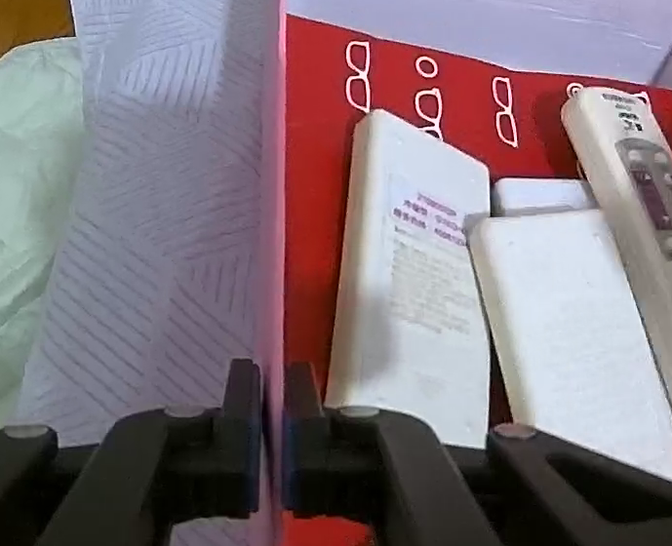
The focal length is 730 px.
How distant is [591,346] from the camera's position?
0.24 meters

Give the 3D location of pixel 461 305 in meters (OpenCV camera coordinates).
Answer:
(0.041, 0.011, 0.234)

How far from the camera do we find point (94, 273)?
0.839 ft

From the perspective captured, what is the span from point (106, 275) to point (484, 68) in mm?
179

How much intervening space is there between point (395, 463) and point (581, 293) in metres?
0.18

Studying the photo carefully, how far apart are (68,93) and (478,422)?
1.987 ft

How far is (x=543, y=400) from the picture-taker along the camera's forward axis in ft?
0.72

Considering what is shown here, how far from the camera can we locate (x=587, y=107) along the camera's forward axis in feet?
0.88

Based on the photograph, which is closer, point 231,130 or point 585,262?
point 585,262

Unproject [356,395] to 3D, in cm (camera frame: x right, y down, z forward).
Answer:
(0.6, 3.4, 20.2)

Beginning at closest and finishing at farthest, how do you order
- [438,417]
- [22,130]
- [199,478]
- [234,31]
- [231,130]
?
[199,478] → [438,417] → [231,130] → [234,31] → [22,130]

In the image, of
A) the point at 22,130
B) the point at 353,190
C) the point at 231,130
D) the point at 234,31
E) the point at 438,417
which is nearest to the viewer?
the point at 438,417

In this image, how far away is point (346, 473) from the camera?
0.327ft

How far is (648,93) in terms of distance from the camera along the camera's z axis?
31.5cm

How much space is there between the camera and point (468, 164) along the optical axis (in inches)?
10.35

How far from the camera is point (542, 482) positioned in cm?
8.2

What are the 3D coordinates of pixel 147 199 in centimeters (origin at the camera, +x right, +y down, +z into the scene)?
(-7.1, -2.8, 27.0)

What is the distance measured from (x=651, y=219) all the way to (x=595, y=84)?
0.293ft

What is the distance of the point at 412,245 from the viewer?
0.23 meters

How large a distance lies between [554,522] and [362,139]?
18.4 cm

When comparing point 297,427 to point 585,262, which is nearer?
point 297,427

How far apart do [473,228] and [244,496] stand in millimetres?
169

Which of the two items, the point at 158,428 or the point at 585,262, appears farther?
the point at 585,262
